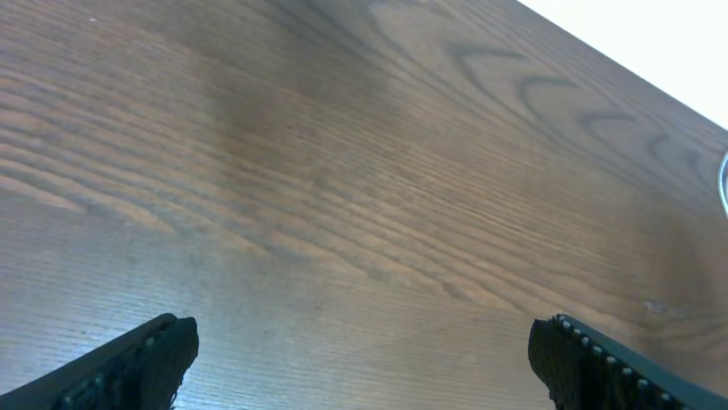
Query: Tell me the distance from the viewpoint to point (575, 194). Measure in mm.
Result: about 443 mm
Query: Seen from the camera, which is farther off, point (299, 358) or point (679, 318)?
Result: point (679, 318)
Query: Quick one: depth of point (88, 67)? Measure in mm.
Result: about 265 mm
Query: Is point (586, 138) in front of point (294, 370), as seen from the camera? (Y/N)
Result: N
